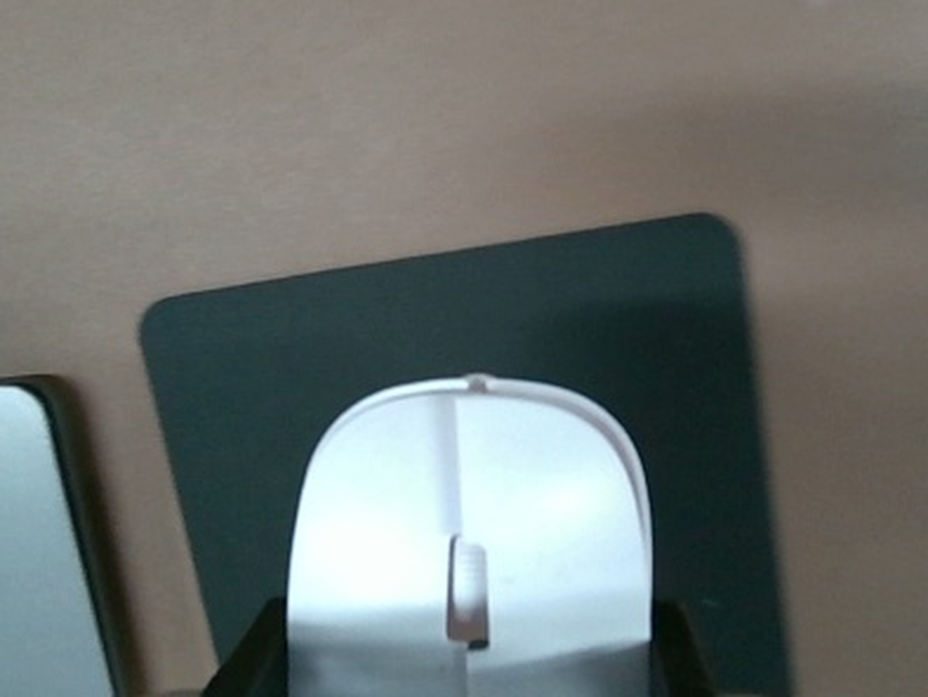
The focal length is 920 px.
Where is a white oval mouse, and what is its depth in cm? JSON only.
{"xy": [472, 568], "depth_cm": 13.5}
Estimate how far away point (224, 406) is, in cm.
25.0
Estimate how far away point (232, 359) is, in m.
0.25
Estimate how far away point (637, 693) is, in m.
0.14
